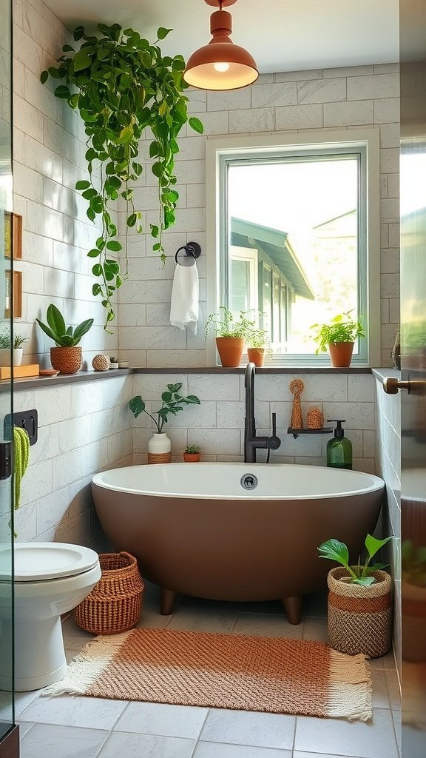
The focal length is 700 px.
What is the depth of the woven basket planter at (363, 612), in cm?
281.1
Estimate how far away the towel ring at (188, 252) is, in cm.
424.6
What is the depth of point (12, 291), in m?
3.03
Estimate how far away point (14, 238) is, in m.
3.02
